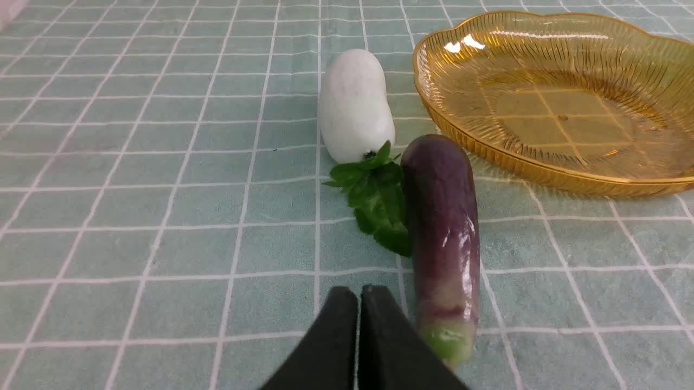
**Reading the photo left to right like a line of English text, do you come to the amber-yellow plate @ <557, 91> after or before the photo's centre? Answer in JSON.**
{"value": "after"}

**Poking the amber-yellow plate @ <557, 91> so it moves toward the image's vertical centre line: left or right side? Answer in JSON.**
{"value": "right"}

